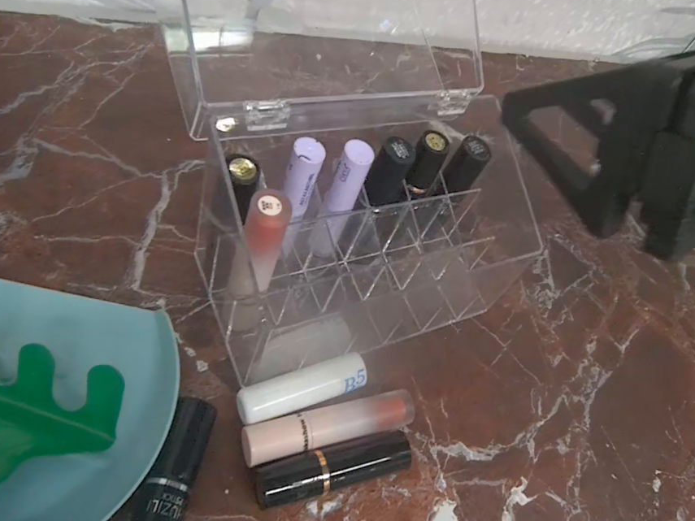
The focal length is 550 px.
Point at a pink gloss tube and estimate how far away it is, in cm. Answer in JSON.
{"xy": [306, 431], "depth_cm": 27.1}
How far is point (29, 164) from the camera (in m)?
0.31
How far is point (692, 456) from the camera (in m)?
0.38
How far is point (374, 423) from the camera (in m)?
0.29
